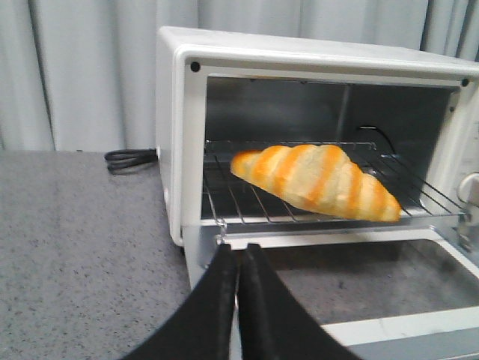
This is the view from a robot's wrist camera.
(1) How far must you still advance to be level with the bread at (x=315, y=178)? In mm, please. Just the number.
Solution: 184
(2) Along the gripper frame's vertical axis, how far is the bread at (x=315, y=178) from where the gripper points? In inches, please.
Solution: 1.8 down
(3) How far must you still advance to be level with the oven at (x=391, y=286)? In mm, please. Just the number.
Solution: 190
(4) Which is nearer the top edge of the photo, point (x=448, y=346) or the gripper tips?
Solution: the gripper tips
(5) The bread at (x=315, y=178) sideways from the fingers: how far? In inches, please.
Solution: 2.6 to the right
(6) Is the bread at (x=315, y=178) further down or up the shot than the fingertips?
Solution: up
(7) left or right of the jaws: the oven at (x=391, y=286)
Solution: right
